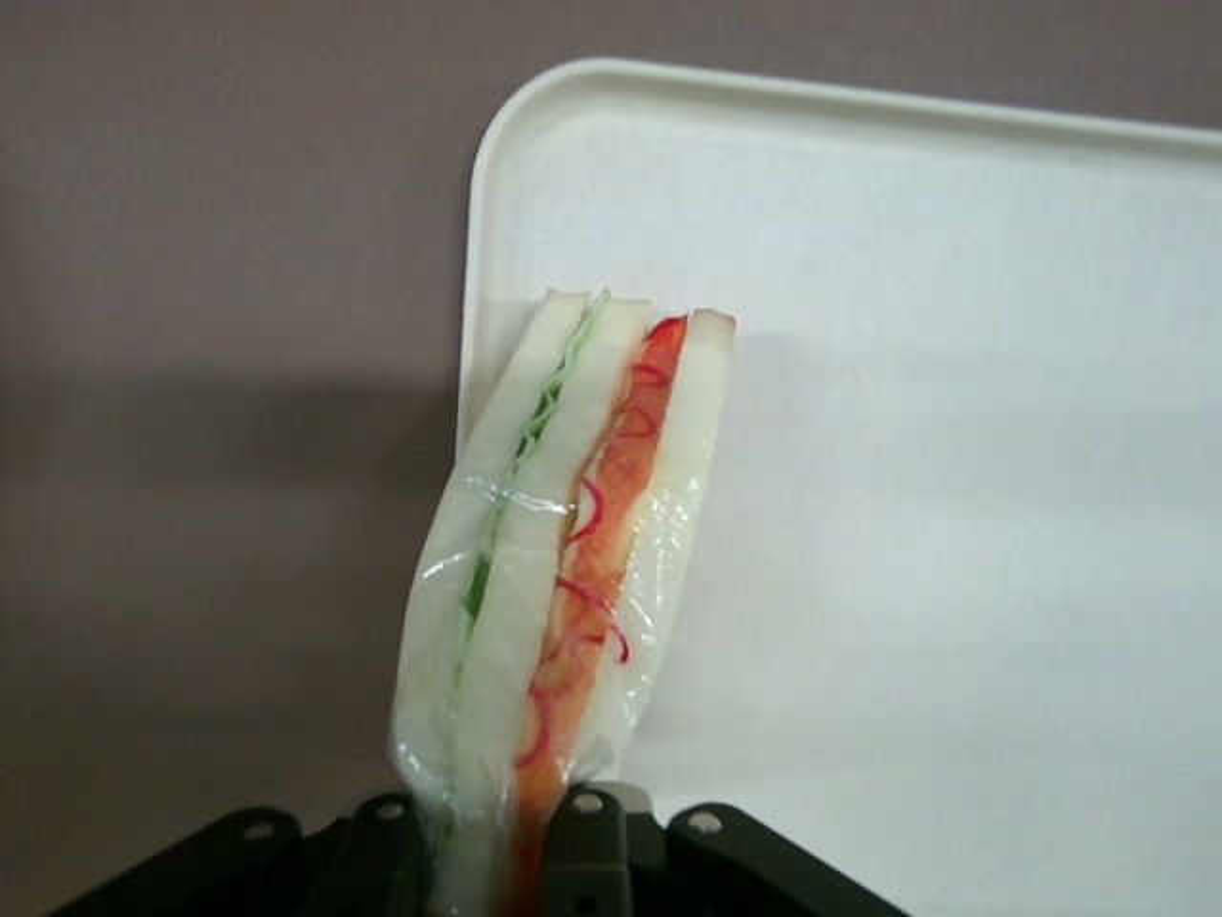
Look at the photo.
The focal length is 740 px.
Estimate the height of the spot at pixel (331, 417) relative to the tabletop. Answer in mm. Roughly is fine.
0 millimetres
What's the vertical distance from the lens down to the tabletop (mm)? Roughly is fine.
216 millimetres
